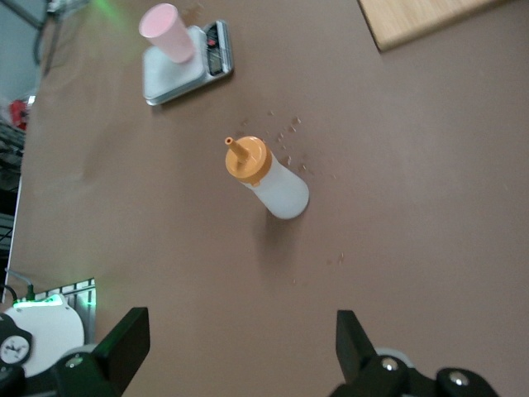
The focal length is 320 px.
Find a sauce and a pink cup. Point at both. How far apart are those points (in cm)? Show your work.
Sauce: pixel (264, 178), depth ≈ 36.4 cm
Pink cup: pixel (162, 29), depth ≈ 57.5 cm
Gap in the image plane ≈ 34.0 cm
Depth gap = 57.5 - 36.4 = 21.1 cm
Straight-line distance = √(gap in the image plane² + depth gap²) = √(34.0² + 21.1²) = 40.0 cm
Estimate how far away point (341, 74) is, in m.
0.545
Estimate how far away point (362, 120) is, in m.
0.506
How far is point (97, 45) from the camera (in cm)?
86.0
